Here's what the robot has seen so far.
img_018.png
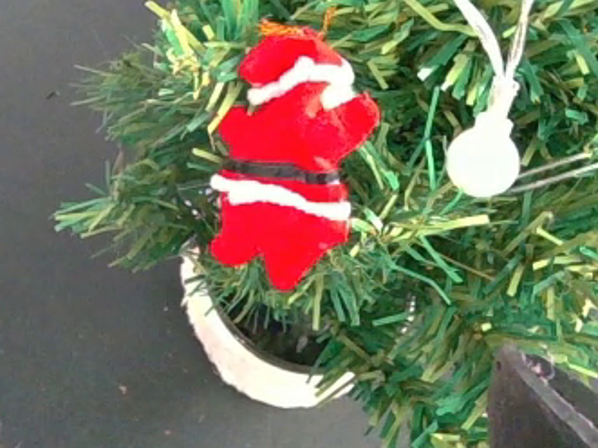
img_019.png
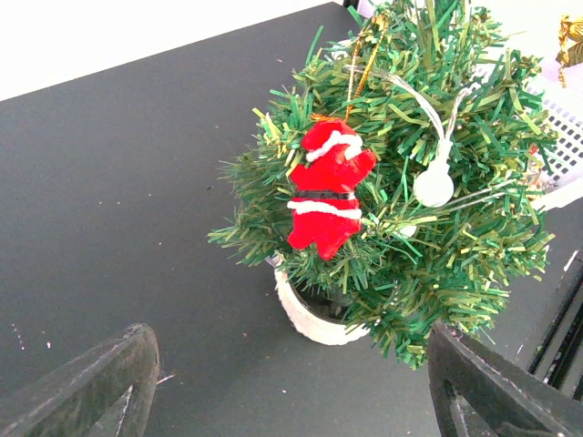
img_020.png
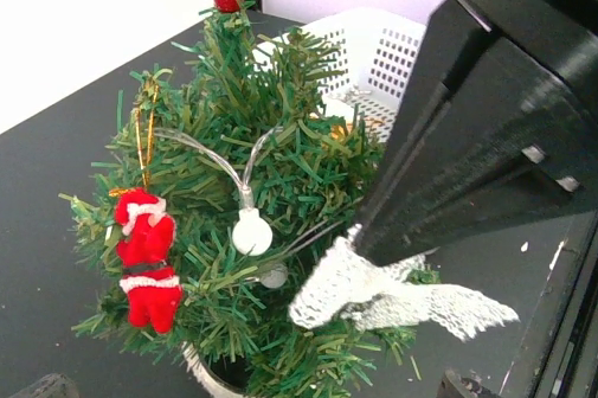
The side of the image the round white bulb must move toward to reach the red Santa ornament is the left.
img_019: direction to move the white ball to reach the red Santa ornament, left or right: left
